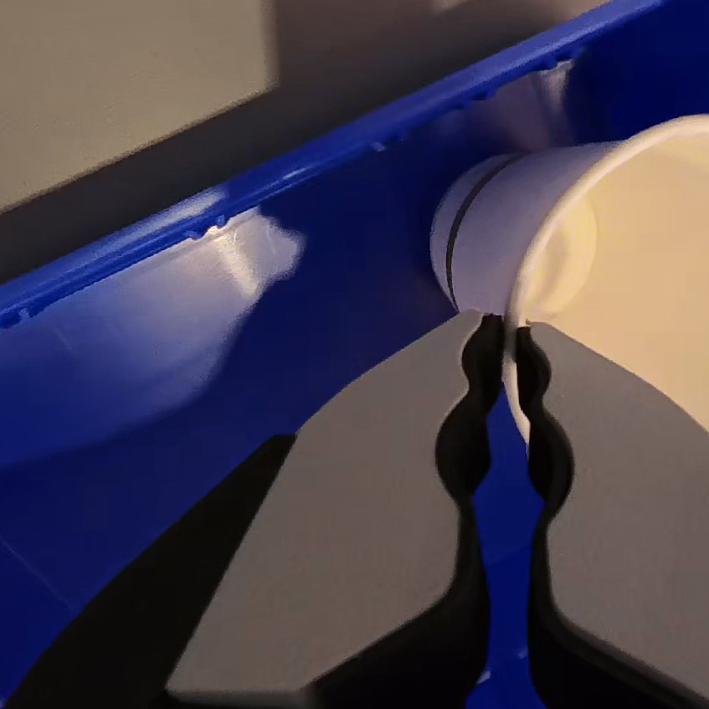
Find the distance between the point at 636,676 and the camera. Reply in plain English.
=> The depth of the point at 636,676 is 59 millimetres.
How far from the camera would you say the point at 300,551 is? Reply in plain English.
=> The range from the camera to the point at 300,551 is 79 millimetres.
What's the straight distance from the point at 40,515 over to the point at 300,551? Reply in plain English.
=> The 3D distance between the point at 40,515 and the point at 300,551 comes to 216 millimetres.
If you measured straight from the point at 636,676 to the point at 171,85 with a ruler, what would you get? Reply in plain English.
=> The point at 171,85 lies at a distance from the point at 636,676 of about 216 millimetres.
